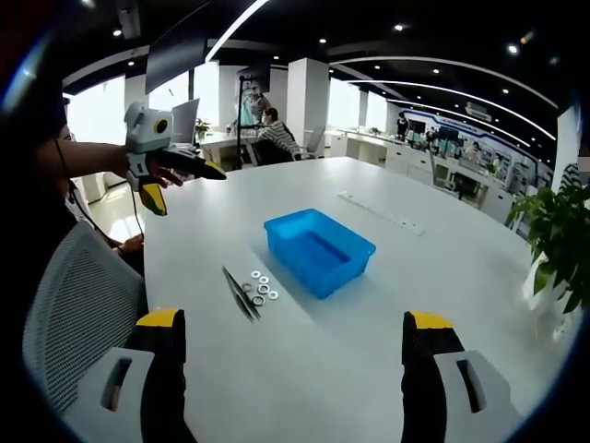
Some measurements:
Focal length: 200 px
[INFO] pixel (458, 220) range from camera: 20.6 in
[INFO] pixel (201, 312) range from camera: 9.1 in
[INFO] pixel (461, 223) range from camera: 19.7 in
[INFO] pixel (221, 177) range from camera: 12.3 in
